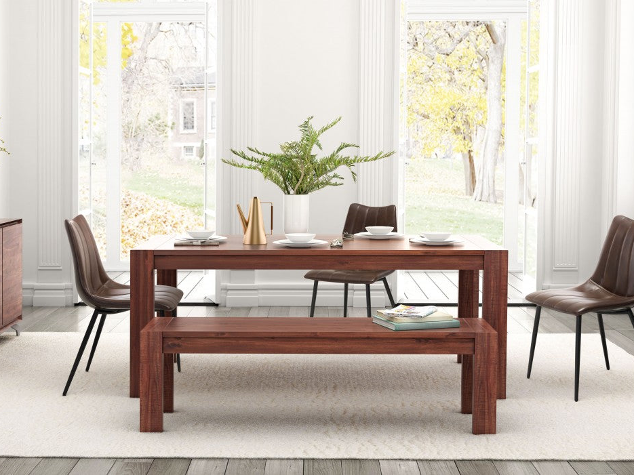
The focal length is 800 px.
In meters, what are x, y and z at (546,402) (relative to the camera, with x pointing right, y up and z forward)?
(1.03, -0.74, 3.57)

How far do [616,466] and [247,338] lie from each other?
1.43 meters

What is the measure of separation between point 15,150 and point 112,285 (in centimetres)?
223

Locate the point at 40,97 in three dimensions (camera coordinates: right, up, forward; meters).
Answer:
(-2.02, 1.02, 5.83)

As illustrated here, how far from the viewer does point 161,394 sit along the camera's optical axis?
3.11m

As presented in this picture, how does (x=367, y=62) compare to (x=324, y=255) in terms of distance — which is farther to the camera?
(x=367, y=62)

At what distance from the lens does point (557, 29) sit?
233 inches

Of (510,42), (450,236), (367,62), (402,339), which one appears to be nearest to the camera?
(402,339)

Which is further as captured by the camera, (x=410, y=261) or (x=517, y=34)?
(x=517, y=34)

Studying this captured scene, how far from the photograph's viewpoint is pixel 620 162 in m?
5.65

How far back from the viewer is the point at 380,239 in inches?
152

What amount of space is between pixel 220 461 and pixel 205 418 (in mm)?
493

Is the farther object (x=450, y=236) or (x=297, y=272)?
(x=297, y=272)

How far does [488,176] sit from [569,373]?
6706mm

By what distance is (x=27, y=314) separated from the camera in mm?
5635

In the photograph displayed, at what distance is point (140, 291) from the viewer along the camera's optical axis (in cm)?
348

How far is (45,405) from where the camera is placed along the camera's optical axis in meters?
3.51

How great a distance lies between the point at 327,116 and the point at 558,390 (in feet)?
9.42

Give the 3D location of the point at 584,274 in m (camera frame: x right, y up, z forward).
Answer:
(2.04, -0.28, 6.04)

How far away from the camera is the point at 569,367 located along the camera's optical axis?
420 cm

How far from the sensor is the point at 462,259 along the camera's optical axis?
134 inches

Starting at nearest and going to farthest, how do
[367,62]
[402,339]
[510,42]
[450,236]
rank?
[402,339] < [450,236] < [367,62] < [510,42]

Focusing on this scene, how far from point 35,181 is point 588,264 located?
4196mm
